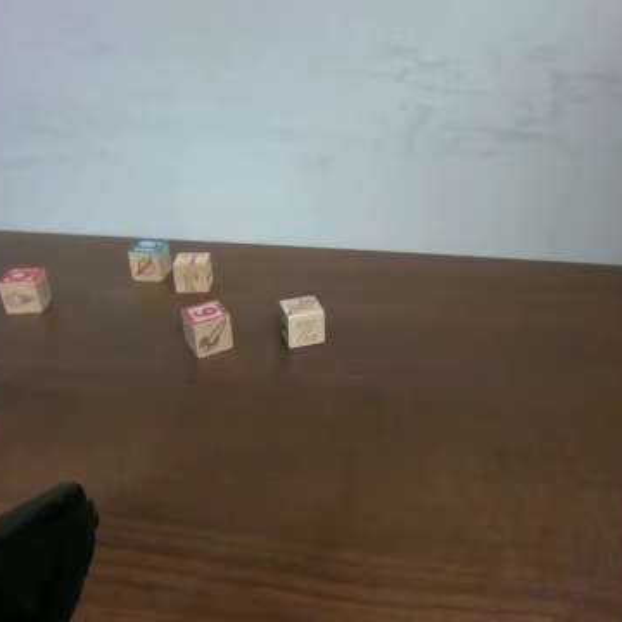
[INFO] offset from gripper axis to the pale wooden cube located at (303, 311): 4.6 cm to the left; 11.6 cm down
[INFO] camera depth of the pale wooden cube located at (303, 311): 44.5 cm
